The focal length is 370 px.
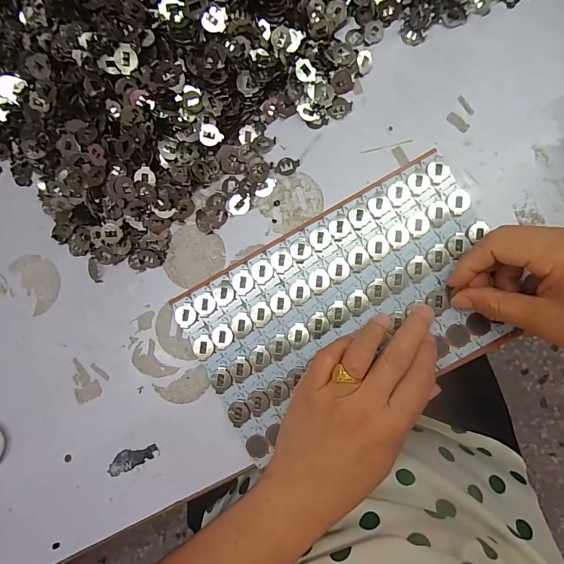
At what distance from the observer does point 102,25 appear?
0.901 feet

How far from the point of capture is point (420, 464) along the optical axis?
319 millimetres

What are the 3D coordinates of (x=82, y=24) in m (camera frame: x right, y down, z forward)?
(-0.153, -0.198, 0.280)

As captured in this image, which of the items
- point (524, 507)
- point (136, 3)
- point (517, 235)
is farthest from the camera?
point (524, 507)

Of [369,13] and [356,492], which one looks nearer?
[356,492]

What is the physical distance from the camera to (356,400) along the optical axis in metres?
0.250

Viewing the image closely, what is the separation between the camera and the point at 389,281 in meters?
0.291

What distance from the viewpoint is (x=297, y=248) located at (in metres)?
0.300

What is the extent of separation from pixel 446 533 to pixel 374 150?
0.294 metres

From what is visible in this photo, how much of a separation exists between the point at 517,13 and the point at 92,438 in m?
0.506

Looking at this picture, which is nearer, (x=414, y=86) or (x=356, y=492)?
(x=356, y=492)

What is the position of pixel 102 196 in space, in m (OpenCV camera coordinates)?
(-0.147, -0.070, 0.299)

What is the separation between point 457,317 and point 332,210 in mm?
131

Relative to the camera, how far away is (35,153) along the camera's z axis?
1.017 feet

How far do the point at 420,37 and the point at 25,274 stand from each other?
1.309 feet

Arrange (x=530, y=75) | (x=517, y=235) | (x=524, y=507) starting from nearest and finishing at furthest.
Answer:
(x=517, y=235) < (x=530, y=75) < (x=524, y=507)

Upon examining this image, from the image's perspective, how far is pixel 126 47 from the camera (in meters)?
0.271

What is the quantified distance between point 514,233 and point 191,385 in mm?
266

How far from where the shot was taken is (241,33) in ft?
0.963

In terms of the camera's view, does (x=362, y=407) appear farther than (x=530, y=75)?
No

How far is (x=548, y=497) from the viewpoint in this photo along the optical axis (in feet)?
3.168

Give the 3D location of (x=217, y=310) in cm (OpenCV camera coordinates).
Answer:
(-5.3, 2.3, 30.2)

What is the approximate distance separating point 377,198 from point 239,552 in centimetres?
27.8
